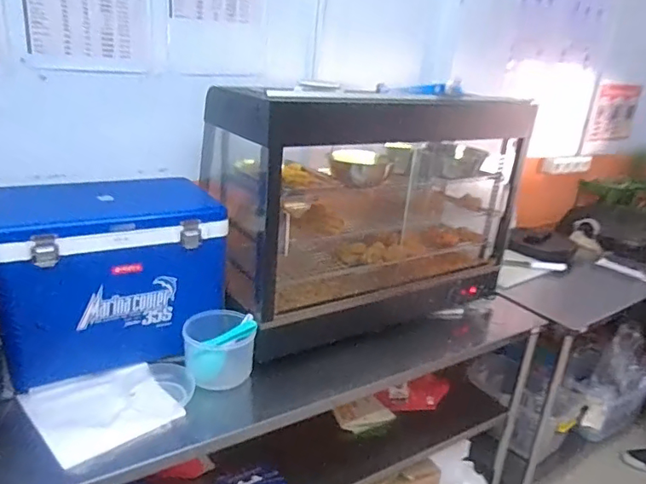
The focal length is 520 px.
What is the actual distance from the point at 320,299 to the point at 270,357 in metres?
0.256

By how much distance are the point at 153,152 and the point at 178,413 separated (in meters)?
1.027

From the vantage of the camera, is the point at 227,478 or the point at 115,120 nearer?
the point at 227,478

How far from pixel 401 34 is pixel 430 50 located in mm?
175

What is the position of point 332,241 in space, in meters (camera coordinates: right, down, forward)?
(0.030, -0.001, 1.589)

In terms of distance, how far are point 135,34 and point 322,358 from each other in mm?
1174

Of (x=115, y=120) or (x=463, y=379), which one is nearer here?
(x=115, y=120)

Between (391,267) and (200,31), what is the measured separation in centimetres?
100.3

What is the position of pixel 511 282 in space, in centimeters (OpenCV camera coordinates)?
(85.0, 18.2, 231.9)

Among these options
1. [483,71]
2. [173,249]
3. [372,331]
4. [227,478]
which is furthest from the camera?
[483,71]

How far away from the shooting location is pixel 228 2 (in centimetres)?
169.7

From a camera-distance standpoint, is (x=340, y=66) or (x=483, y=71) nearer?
(x=340, y=66)

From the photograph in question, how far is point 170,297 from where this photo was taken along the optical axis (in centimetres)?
136.7

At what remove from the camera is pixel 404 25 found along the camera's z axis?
2.081 metres

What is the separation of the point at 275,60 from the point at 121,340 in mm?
1132

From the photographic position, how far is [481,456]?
2174 mm

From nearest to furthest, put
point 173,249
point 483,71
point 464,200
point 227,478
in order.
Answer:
1. point 173,249
2. point 227,478
3. point 464,200
4. point 483,71

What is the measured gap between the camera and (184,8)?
5.414 ft

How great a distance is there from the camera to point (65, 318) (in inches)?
48.50

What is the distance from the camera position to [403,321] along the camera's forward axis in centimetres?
174.3

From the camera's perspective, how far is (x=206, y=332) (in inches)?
53.64

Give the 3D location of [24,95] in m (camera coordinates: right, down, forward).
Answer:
(-0.938, -0.459, 1.627)

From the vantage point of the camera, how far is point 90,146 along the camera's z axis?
71.75 inches
